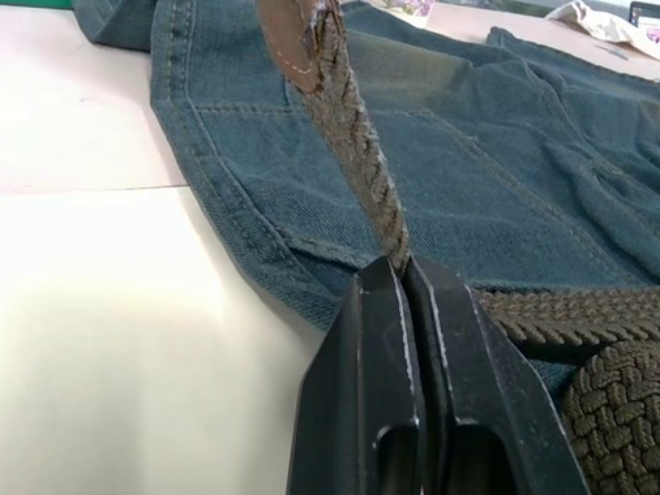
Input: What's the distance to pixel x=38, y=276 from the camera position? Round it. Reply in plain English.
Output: I'd estimate 15 centimetres.
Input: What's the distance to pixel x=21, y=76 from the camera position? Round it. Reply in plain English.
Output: I'd estimate 24 centimetres.
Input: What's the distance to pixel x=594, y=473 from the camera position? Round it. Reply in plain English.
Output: I'd estimate 10 centimetres.
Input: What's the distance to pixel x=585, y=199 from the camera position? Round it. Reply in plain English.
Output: I'd estimate 25 centimetres.
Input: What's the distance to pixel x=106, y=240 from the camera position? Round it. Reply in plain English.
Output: I'd estimate 16 centimetres.
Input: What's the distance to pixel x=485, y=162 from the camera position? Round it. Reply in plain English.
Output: I'd estimate 26 centimetres.
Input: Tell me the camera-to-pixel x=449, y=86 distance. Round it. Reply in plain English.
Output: It's about 33 centimetres away.
